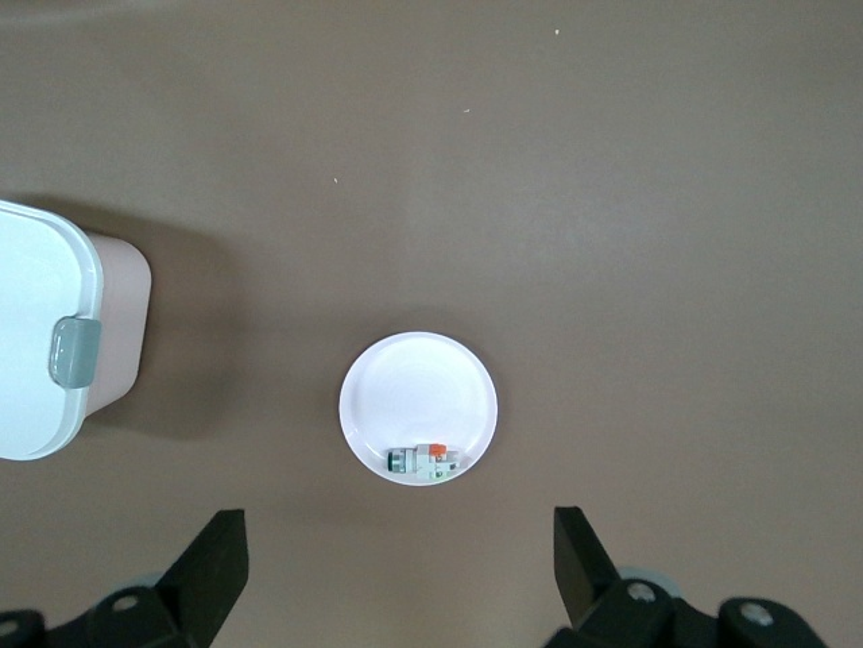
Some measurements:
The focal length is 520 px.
Given the wrist camera frame, should the end effector be moved up or down to point directly at the grey latch?
Answer: Up.
How much further along its pointing direction must the tool tip go to reach the level of the grey latch? In mm, please.
Answer: 312 millimeters.
The grey latch left of the gripper?
Answer: Yes.
